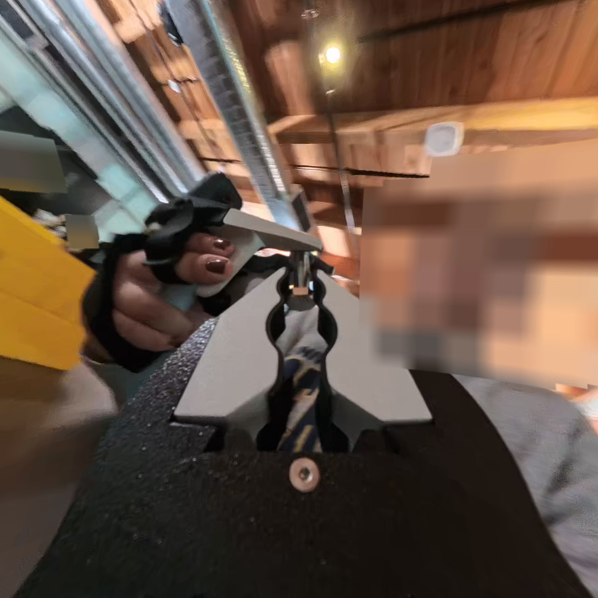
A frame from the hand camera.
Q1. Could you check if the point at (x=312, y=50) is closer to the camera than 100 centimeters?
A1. No

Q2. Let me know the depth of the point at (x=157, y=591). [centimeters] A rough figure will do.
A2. 4

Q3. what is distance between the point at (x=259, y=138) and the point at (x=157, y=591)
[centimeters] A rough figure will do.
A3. 314

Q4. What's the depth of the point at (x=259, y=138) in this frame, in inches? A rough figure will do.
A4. 104

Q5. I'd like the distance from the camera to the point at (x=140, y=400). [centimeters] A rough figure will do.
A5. 7

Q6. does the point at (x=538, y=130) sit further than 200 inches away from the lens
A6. No

